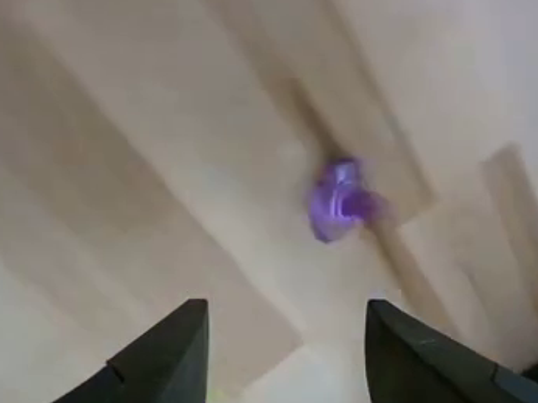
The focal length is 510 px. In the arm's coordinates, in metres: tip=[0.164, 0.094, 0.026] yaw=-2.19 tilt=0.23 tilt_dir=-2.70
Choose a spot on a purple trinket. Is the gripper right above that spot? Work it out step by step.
Purple trinket: at (338, 204)
Spot straight below the gripper: (258, 249)
Gap right in the picture: about 0.023 m
Gap up in the picture: about 0.010 m
Picture right, in the arm's axes = (cos(yaw), sin(yaw)) = (cos(-2.19), sin(-2.19)) = (-0.580, -0.814)
Picture up, in the arm's axes = (-sin(yaw), cos(yaw)) = (0.814, -0.580)
Move = gap right * picture right + gap up * picture up = 0.023 * (-0.580, -0.814) + 0.010 * (0.814, -0.580) = (-0.005, -0.025) m
Goal = tip + move = (0.164, 0.094) + (-0.005, -0.025) = (0.159, 0.069) m
Distance to move = sqrt((-0.005)^2 + (-0.025)^2) = 0.025 m
Lined up (within 0.02 m)? 0.025 >= 0.02, so no
